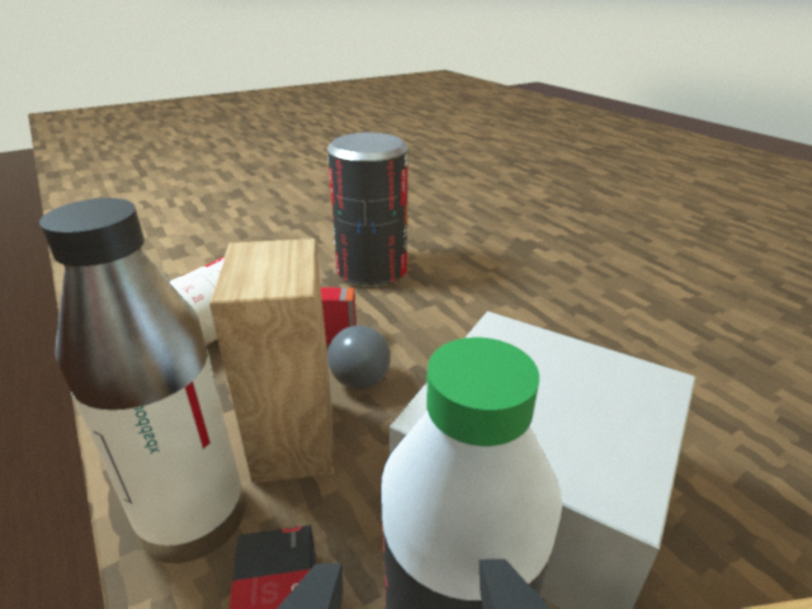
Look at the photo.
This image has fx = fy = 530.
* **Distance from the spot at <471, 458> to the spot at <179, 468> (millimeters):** 147 millimetres
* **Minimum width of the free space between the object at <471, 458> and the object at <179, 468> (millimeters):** 93 millimetres
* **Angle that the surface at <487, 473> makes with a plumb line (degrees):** 26°
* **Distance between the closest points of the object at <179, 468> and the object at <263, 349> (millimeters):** 6 millimetres
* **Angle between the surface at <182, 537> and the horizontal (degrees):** 90°
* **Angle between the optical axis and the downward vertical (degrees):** 57°
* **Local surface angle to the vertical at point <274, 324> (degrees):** 0°
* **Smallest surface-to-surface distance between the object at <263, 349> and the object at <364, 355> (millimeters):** 7 millimetres
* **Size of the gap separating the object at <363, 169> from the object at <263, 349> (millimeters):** 144 millimetres
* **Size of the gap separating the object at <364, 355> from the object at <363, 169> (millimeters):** 100 millimetres
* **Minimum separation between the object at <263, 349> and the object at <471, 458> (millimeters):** 82 millimetres
